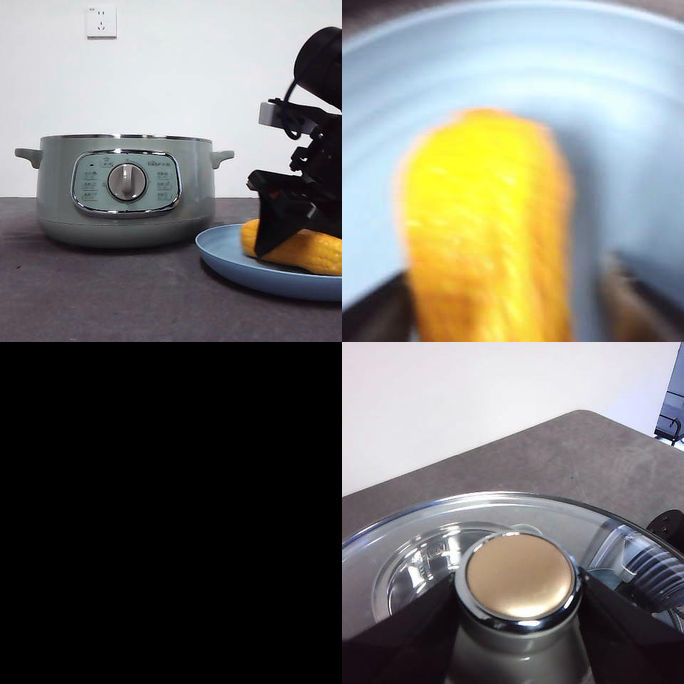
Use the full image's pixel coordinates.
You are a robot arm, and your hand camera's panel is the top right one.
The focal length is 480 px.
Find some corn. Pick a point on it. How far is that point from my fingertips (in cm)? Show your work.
Where the fingertips would meet: at (515, 276), depth ~ 13.4 cm
Corn: at (485, 271), depth ~ 10.4 cm
Ahead = object depth - fingertip depth = 10.4 - 13.4 = -3.0 cm
Right of the fingertips ~ -0.6 cm
Down from the fingertips ~ -0.7 cm
Distance = sqrt(ahead**2 + right**2 + down**2) = sqrt((-3.0)**2 + (-0.6)**2 + (-0.7)**2) = 3.1 cm
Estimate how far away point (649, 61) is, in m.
0.136
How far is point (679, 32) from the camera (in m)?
0.130
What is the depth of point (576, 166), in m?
0.144
